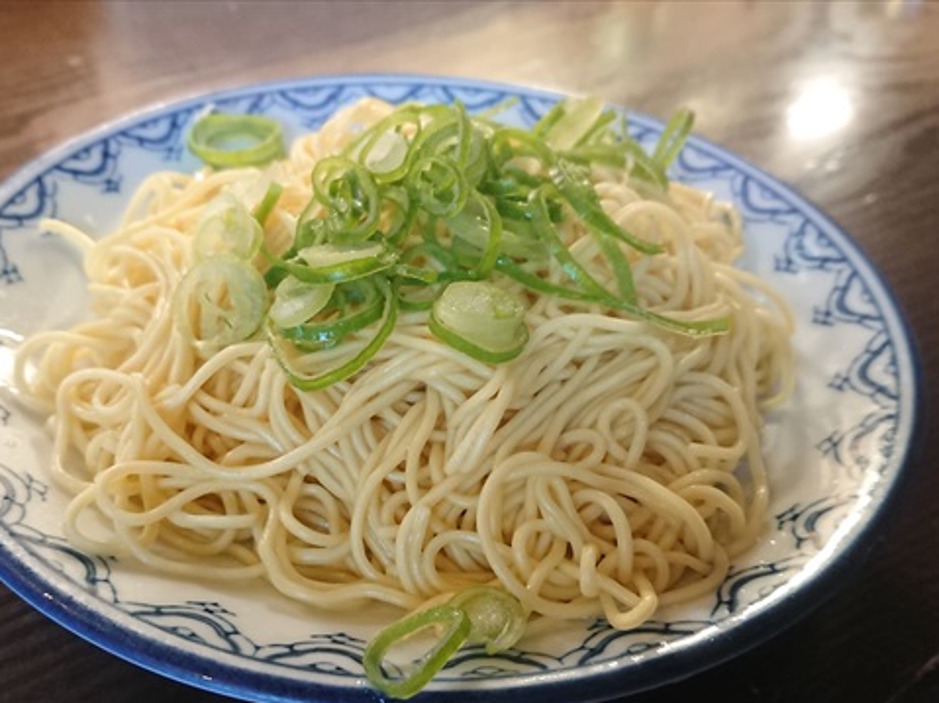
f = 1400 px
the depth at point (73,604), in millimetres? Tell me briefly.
From the lens, point (73,604) is about 246 mm away.
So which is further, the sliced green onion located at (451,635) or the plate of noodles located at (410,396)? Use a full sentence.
Ranking the sliced green onion located at (451,635) and the plate of noodles located at (410,396) by depth, the farther comes out as the plate of noodles.
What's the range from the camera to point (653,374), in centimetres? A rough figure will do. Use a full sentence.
Relative to the camera, point (653,374) sits at a depth of 31 cm.
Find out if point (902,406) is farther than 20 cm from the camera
yep
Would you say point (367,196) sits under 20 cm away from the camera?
nope
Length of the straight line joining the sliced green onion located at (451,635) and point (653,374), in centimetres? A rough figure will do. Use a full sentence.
A string stretched from the sliced green onion located at (451,635) to point (653,374) would measure 9 cm.
